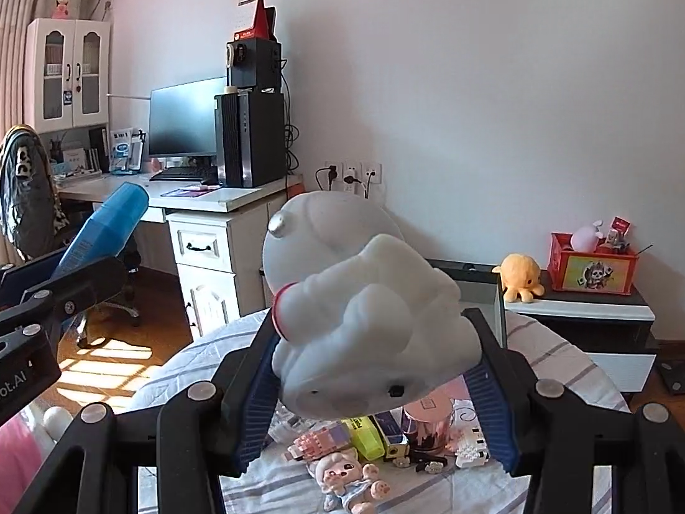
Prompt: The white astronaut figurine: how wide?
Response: ~4.1 cm

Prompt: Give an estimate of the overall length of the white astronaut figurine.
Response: ~5.9 cm

